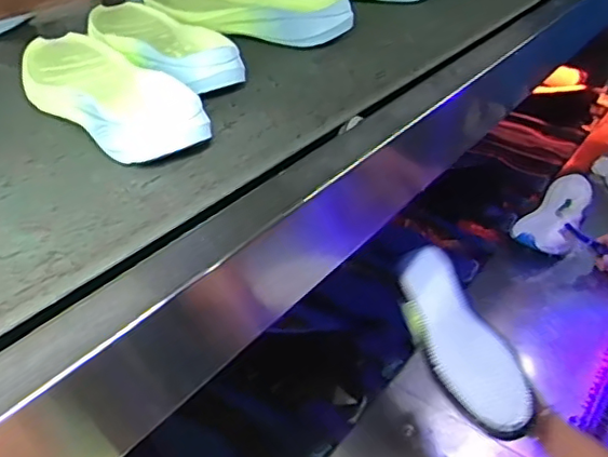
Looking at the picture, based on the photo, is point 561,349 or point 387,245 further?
point 387,245

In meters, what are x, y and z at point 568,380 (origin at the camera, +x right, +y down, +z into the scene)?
(0.378, 0.217, 0.890)

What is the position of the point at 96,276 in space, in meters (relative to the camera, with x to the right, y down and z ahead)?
(-0.134, 0.031, 0.412)

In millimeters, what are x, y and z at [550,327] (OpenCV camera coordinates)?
(385, 155, 975)

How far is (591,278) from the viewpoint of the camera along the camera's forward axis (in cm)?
111.1

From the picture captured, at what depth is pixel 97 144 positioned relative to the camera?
0.549m

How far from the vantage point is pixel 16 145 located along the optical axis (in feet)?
1.820

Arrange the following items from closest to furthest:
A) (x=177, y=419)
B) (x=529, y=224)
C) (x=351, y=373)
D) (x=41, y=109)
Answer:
(x=41, y=109)
(x=177, y=419)
(x=351, y=373)
(x=529, y=224)

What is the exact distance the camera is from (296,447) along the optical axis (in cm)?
88.3

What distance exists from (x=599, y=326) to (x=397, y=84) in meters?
0.571

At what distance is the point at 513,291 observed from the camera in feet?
3.488

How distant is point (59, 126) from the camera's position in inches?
22.86

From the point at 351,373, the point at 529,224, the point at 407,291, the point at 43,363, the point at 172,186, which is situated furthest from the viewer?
the point at 529,224

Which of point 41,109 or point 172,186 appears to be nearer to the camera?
point 172,186

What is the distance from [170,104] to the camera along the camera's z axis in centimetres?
53.9

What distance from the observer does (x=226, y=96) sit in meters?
0.649

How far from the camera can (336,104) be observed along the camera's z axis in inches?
25.27

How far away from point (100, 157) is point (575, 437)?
0.565 meters

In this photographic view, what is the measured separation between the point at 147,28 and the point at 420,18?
0.389m

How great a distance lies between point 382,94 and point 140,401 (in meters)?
0.478

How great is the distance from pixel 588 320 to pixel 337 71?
23.75 inches

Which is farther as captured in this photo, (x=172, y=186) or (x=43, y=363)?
(x=172, y=186)

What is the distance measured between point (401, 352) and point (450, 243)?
16.88 inches
